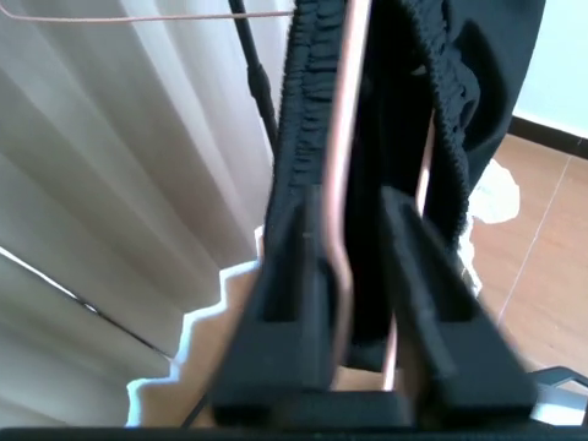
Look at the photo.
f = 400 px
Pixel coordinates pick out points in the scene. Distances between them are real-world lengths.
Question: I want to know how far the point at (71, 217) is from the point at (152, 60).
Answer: 0.343 metres.

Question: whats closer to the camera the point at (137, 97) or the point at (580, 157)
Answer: The point at (137, 97).

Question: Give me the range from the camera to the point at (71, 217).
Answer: 0.806 metres.

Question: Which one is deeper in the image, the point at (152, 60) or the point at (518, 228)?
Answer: The point at (518, 228).

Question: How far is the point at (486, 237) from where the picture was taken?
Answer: 1.321 metres.

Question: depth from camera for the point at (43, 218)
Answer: 0.756 metres.

